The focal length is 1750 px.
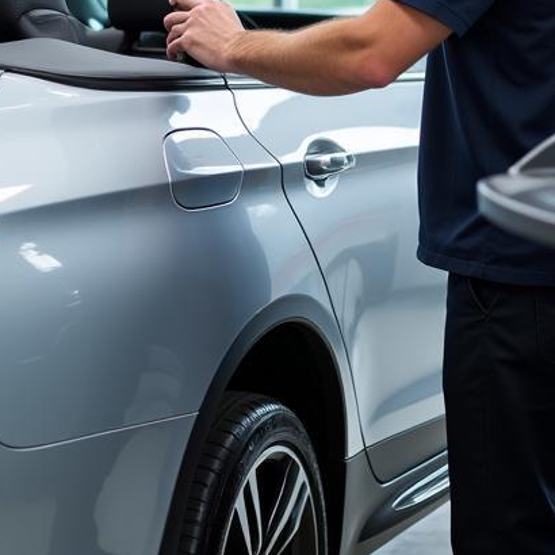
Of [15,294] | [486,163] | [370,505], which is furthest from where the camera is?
[370,505]

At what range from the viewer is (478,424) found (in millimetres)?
2503

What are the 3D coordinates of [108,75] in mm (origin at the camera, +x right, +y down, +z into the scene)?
(-235, -283, 2438)

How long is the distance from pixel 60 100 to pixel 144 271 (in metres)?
0.25

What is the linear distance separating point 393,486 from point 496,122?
102 centimetres

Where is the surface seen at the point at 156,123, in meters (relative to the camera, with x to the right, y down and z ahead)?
(-0.17, -0.22, 2.44)

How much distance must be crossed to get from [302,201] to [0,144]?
0.76 m

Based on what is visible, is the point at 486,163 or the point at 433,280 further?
the point at 433,280

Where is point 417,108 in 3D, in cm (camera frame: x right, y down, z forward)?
(27, -33, 340)

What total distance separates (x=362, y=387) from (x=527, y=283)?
706mm

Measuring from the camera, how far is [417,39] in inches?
93.1

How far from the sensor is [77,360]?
2183mm

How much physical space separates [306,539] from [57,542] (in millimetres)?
839

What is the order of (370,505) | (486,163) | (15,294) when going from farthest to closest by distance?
(370,505)
(486,163)
(15,294)

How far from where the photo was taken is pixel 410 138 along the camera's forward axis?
3.34 m

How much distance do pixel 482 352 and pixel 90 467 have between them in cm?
61

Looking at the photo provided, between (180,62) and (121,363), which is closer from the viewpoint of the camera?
(121,363)

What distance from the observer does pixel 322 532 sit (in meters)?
2.97

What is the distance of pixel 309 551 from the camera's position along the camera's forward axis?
2.95m

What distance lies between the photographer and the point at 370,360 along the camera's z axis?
10.2ft

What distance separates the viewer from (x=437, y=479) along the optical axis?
3478mm

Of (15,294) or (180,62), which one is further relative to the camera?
(180,62)

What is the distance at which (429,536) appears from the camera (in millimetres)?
4437
